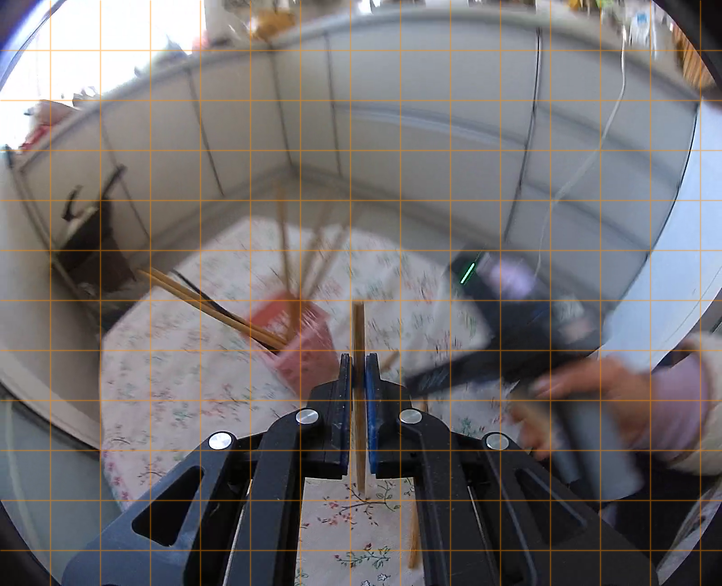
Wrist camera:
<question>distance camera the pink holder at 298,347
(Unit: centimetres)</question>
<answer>25.5 centimetres</answer>
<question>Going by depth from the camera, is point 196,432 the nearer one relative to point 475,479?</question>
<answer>no</answer>
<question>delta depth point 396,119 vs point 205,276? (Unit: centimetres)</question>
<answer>30.8 centimetres</answer>
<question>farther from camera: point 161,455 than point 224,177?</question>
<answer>no</answer>
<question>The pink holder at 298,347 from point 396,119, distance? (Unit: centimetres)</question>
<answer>83.2 centimetres</answer>
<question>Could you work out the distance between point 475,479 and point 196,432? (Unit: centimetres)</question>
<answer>34.9 centimetres</answer>
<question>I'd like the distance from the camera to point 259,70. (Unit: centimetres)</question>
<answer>89.3 centimetres</answer>
